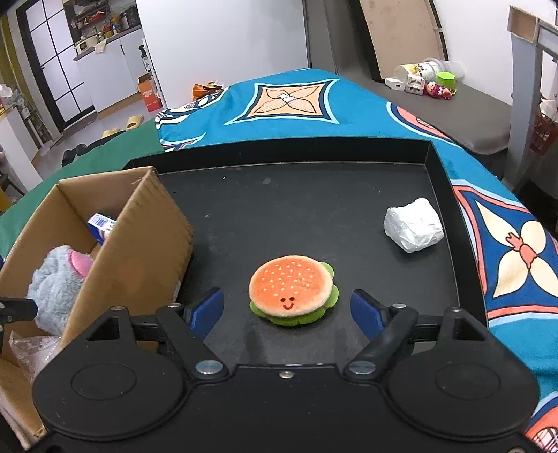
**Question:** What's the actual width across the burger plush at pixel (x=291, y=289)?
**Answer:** Roughly 6.4 cm.

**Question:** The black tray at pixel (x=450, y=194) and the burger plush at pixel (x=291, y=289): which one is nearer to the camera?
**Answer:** The burger plush.

